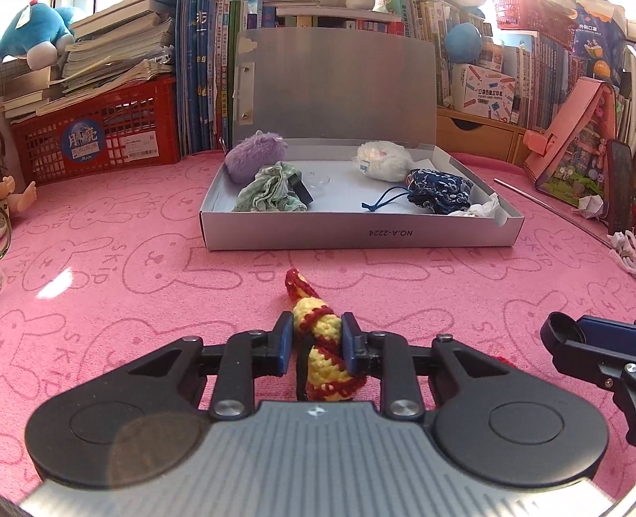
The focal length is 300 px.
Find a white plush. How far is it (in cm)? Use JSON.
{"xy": [378, 160], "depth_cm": 34.3}
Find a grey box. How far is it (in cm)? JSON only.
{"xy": [332, 90], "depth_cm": 40.1}
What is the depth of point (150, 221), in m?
0.268
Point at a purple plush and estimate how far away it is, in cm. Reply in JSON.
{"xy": [261, 149], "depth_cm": 29.8}
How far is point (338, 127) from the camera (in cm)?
41.9
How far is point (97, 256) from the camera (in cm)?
21.9
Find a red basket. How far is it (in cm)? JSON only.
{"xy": [127, 128], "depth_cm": 37.7}
